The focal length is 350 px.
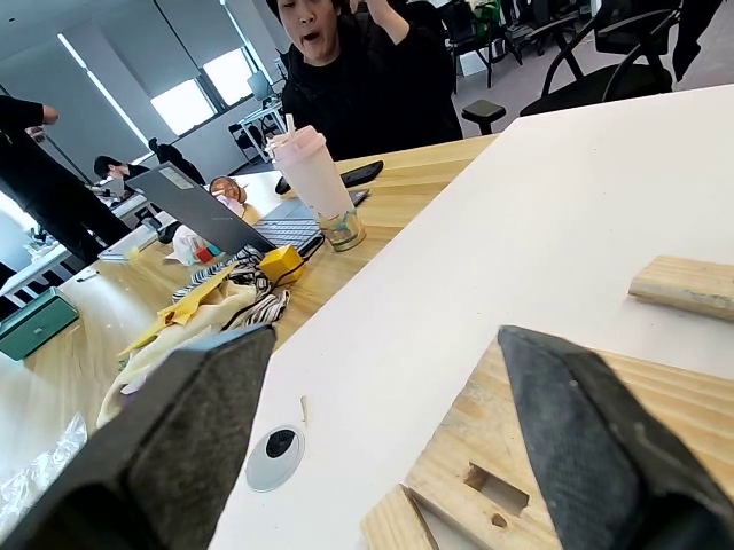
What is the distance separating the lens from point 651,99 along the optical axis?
483 millimetres

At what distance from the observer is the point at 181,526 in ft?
0.19

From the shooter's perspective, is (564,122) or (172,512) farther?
(564,122)

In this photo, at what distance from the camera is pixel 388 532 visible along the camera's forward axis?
0.658 ft

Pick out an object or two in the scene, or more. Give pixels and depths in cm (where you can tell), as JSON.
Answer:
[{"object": "laptop", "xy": [211, 211], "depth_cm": 61.1}, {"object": "wooden desk", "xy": [401, 195], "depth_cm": 63.0}, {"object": "white counter", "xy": [549, 229]}]

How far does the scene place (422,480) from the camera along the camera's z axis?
20.7 cm

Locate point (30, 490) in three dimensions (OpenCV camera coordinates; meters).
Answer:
(-0.432, 0.237, 0.423)

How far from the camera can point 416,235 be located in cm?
47.7

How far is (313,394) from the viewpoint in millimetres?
342

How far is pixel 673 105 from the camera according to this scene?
445 mm

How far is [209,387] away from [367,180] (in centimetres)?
77.2

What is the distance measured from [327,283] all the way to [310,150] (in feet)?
0.63

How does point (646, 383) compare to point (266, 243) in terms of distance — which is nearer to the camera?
point (646, 383)

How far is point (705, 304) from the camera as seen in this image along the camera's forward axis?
224mm

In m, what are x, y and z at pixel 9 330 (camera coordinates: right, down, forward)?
(-0.921, 0.074, 0.861)

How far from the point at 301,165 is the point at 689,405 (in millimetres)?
489

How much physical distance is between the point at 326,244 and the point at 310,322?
0.23 metres

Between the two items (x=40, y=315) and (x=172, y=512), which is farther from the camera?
(x=40, y=315)
